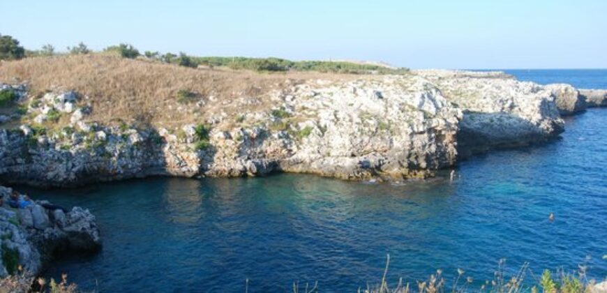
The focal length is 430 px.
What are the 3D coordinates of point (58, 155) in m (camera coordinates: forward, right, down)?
(43.44, -24.58, 0.94)

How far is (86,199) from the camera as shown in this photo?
39406 mm

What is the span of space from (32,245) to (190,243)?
956 centimetres

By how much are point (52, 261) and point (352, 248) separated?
19512 mm

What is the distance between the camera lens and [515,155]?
58.6 metres

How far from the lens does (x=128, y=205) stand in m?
38.1

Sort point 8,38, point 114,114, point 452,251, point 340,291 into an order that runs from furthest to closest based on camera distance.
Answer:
point 8,38 > point 114,114 > point 452,251 > point 340,291

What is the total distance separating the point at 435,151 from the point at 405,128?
4468mm

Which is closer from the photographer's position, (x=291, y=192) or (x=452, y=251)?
(x=452, y=251)

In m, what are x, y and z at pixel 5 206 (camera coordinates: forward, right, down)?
(27.94, -19.18, 3.89)

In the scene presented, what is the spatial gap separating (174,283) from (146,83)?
3790 centimetres

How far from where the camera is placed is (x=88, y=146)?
147 feet

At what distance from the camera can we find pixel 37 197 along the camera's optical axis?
3944 cm

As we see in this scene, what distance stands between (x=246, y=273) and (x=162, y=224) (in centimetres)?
1082

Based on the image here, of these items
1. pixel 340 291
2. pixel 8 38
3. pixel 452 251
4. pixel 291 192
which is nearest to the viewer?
pixel 340 291

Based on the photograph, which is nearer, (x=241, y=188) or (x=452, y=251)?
(x=452, y=251)

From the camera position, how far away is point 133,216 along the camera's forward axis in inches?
1396

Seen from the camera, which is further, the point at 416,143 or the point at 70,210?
the point at 416,143

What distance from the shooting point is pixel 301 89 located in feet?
196

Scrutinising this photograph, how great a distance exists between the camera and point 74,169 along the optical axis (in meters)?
43.1

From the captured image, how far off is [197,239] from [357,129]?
25.2 meters

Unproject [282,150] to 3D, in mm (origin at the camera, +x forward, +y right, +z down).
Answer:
(49844, -2447, 441)

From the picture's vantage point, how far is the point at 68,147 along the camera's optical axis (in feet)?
145
